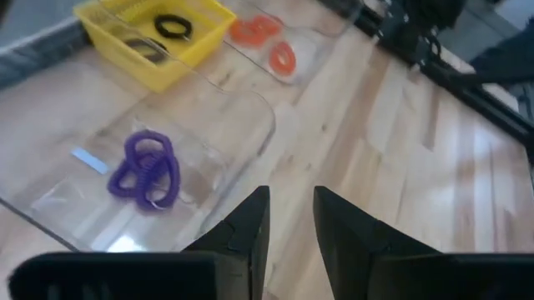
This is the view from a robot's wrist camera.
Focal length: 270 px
fingertip centering move for the black spring keychain at [169, 17] (cm; count right and down as positive): -15.6, -10.7
in-hand camera vertical offset from the tool axis to the orange keychain at [282, 59] (cm; count down as positive): -4.8
Euclidean distance to the purple spring keychain at [148, 162] from fingertips (cm): 20.6
approach-axis distance from the jaw tips to the black spring keychain at [169, 17] (cm): 33.8
